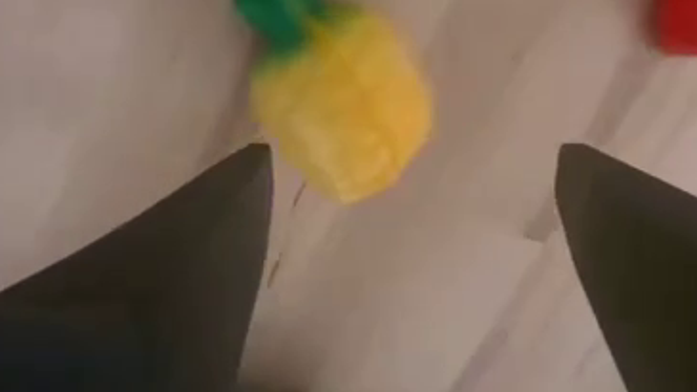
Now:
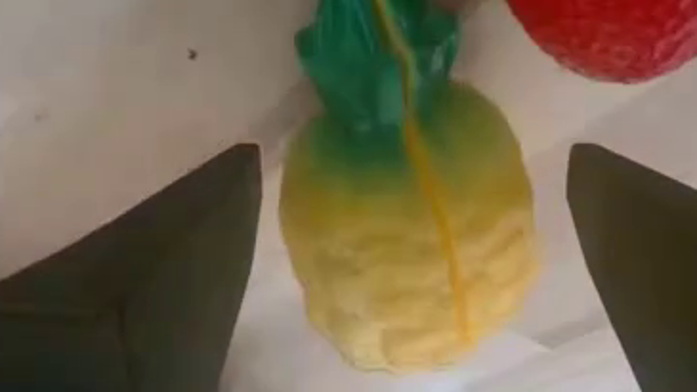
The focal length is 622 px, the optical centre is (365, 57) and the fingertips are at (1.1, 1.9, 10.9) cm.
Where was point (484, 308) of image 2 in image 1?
[390, 108]
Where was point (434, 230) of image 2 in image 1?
[336, 64]
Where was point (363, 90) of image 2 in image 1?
[271, 6]
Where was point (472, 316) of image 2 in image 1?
[384, 114]
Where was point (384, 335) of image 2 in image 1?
[334, 149]
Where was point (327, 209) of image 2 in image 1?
[269, 82]
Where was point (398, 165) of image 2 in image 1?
[306, 41]
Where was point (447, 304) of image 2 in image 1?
[363, 109]
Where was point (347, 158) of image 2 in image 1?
[275, 50]
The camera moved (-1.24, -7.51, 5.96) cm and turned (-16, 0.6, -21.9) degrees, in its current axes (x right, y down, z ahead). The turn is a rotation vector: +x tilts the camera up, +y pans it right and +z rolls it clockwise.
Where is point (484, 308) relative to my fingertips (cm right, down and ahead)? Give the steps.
In image 1: (390, 108)
Lens distortion: small
Corrected for the turn = (390, 108) rotated by (16, -0.6, 21.9) degrees = (396, -59)
Parallax in y = -59 - 308 = -367 px
Pixels from centre = -59 - 57 = -116 px
Depth = (focal length * move down - pixels from centre * move ahead) / parallax = (622 * (-7.51) - (-116) * 5.96) / (-367) = (-4671.22 - (-691.36)) / (-367) = -3979.86 / (-367) = 10.8 cm
Right of the camera = (x - centre x) * depth / focal length = (484 - 365) * 10.8 / 622 = 2.1 cm
Down from the camera = (y - centre y) * depth / focal length = (308 - 57) * 10.8 / 622 = 4.4 cm
Offset = (right, down, depth) - fingertips = (2.1, 4.4, 10.8) - (1.1, 1.9, 10.9) = (1.0, 2.5, -0.1) cm
Between the fingers? no
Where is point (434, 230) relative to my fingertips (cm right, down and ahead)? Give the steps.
In image 1: (336, 64)
Lens distortion: small
Corrected for the turn = (336, 64) rotated by (16, -0.6, 21.9) degrees = (362, -123)
Parallax in y = -123 - 230 = -353 px
Pixels from centre = -123 - 57 = -180 px
Depth = (focal length * move down - pixels from centre * move ahead) / parallax = (622 * (-7.51) - (-180) * 5.96) / (-353) = (-4671.22 - (-1072.8)) / (-353) = -3598.42 / (-353) = 10.2 cm
Right of the camera = (x - centre x) * depth / focal length = (434 - 365) * 10.2 / 622 = 1.1 cm
Down from the camera = (y - centre y) * depth / focal length = (230 - 57) * 10.2 / 622 = 2.8 cm
Offset = (right, down, depth) - fingertips = (1.1, 2.8, 10.2) - (1.1, 1.9, 10.9) = (0.0, 0.9, -0.7) cm
Between the fingers? yes
